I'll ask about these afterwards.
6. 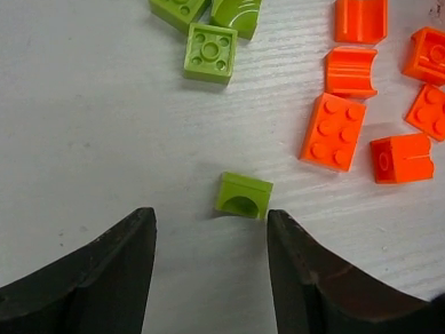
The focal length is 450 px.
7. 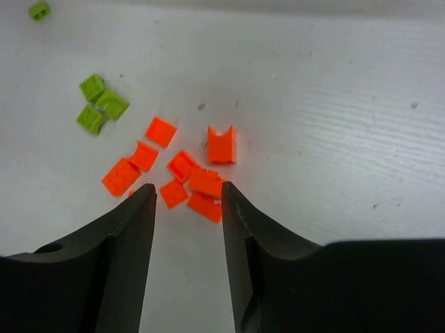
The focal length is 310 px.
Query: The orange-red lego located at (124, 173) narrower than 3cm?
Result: Yes.
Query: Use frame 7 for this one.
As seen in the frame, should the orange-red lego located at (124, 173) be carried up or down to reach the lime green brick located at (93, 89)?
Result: Up.
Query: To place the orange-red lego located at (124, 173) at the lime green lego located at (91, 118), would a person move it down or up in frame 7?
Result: Up.
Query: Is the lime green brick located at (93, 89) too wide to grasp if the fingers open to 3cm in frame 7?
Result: No.
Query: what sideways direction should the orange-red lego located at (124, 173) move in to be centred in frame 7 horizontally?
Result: Right.
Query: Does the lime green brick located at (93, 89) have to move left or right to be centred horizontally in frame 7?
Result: Right.
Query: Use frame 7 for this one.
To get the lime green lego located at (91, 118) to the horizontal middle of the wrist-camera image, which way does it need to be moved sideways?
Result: Right.
